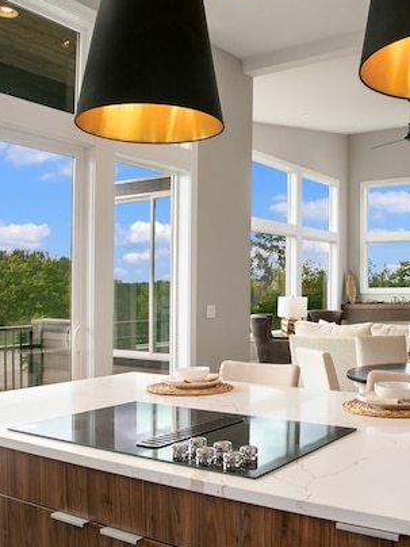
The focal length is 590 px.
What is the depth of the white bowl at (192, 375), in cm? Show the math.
Edge pixels: (174, 375), (209, 373)
Physical span ~ 14.4 cm
Span in pixels = sqrt((209 - 174)**2 + (375 - 373)**2) = 35 px
Distance = focal length * physical span / span in pixels = 590 * 14.4 / 35 = 242.7 cm
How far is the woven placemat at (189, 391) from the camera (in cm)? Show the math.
Edge pixels: (146, 388), (233, 388)
Physical span ~ 34.3 cm
Span in pixels = 233 - 146 = 87 px
Distance = focal length * physical span / span in pixels = 590 * 34.3 / 87 = 232.6 cm
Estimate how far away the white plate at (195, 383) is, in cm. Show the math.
Edge pixels: (163, 383), (221, 380)
Physical span ~ 23.2 cm
Span in pixels = sqrt((221 - 163)**2 + (383 - 380)**2) = 58 px
Distance = focal length * physical span / span in pixels = 590 * 23.2 / 58 = 236.0 cm
